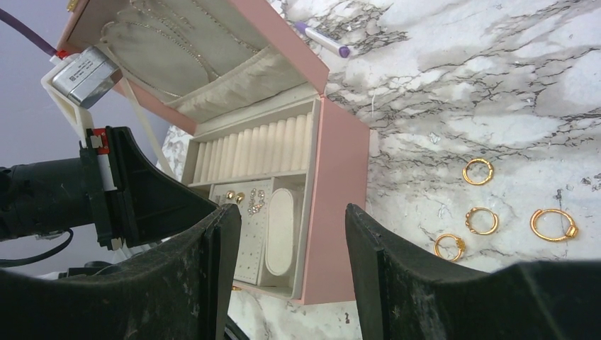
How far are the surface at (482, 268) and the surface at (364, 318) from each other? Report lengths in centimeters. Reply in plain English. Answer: Measured point to point, the surface at (482, 268) and the surface at (364, 318) are 16.6 cm apart.
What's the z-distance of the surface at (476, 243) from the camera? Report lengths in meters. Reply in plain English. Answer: The estimated depth of the surface at (476, 243) from the camera is 0.228 m.
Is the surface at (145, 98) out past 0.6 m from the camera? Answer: No.
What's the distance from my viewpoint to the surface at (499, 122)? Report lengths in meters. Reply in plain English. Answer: From the viewpoint of this photo, the surface at (499, 122) is 0.238 m away.
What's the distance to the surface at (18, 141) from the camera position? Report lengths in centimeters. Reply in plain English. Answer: The camera is separated from the surface at (18, 141) by 57.7 cm.
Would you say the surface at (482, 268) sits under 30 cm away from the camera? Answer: Yes.
